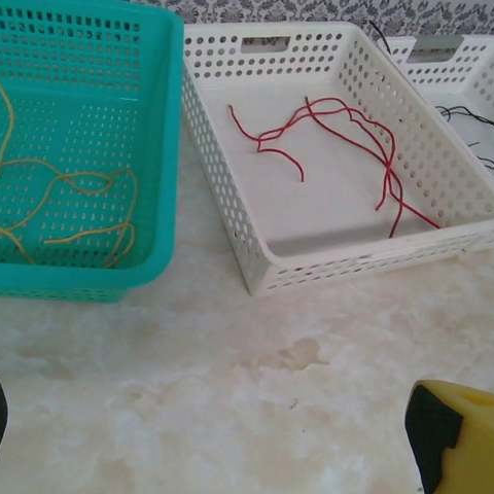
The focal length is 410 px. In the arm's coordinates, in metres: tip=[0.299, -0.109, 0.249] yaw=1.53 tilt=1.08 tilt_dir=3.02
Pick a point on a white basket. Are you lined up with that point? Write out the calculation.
White basket: at (315, 231)
Spot straight below the gripper: (153, 491)
Offset right in the image ≈ 0.151 m
Offset up in the image ≈ 0.241 m
Image right, in the arm's axes = (cos(yaw), sin(yaw)) = (cos(1.53), sin(1.53)) = (0.041, 0.999)
Image up, in the arm's axes = (-sin(yaw), cos(yaw)) = (-0.999, 0.041)
Move = offset right × image right + offset up × image up = 0.151 × (0.041, 0.999) + 0.241 × (-0.999, 0.041) = (-0.235, 0.161) m
Goal = tip + move = (0.299, -0.109) + (-0.235, 0.161) = (0.064, 0.052) m
Length of the move = √((-0.235)² + 0.161²) = 0.285 m
Lined up (within 0.02 m)? 0.285 ≥ 0.02, so no
